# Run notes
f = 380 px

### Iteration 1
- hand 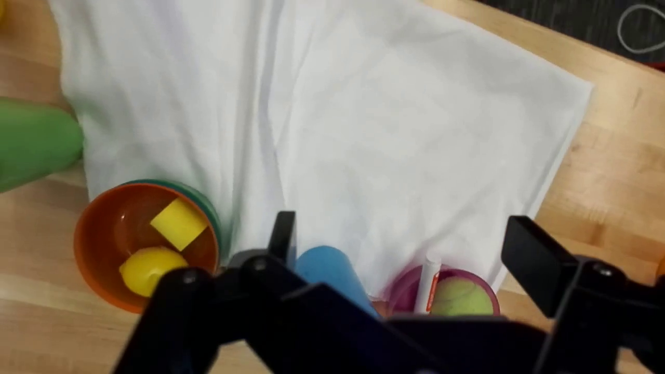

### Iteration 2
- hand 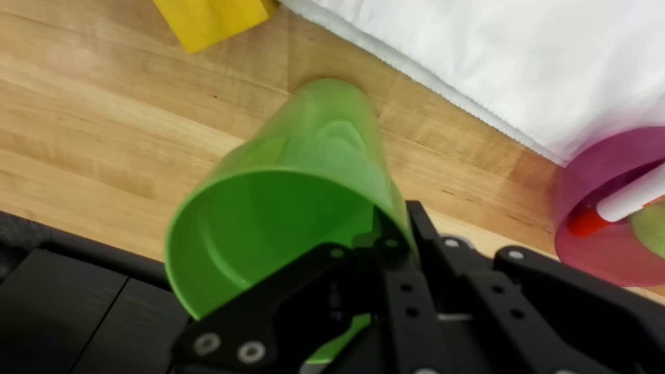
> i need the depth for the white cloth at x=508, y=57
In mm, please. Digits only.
227
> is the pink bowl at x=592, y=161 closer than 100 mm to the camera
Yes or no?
No.
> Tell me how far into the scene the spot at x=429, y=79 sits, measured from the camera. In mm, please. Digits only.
240
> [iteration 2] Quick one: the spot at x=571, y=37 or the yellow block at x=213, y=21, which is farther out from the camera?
spot at x=571, y=37
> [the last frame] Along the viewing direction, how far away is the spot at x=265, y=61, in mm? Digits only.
247
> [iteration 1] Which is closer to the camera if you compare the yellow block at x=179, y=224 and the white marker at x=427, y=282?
yellow block
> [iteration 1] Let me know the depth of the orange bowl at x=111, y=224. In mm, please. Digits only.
341
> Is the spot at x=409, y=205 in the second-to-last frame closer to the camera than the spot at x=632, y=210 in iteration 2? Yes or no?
No.
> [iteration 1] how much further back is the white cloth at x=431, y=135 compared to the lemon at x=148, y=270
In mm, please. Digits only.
85
